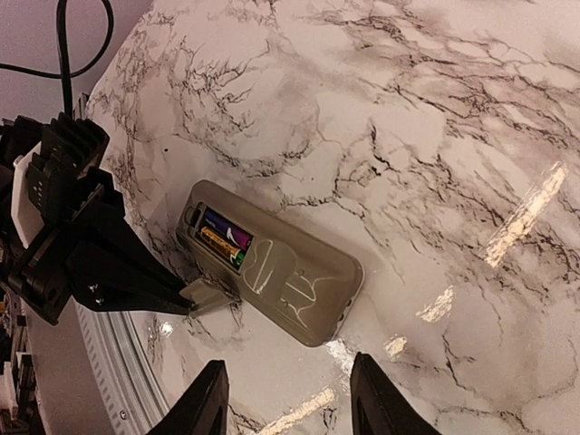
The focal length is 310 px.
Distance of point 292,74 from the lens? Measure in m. Roughly 0.201 meters.
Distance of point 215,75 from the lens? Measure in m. Roughly 0.254 meters.
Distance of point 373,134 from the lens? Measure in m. Roughly 0.159 meters.
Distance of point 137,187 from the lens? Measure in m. Roughly 0.291 meters.
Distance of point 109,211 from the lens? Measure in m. Roughly 0.172 meters.
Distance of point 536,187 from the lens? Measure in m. Roughly 0.107 meters.
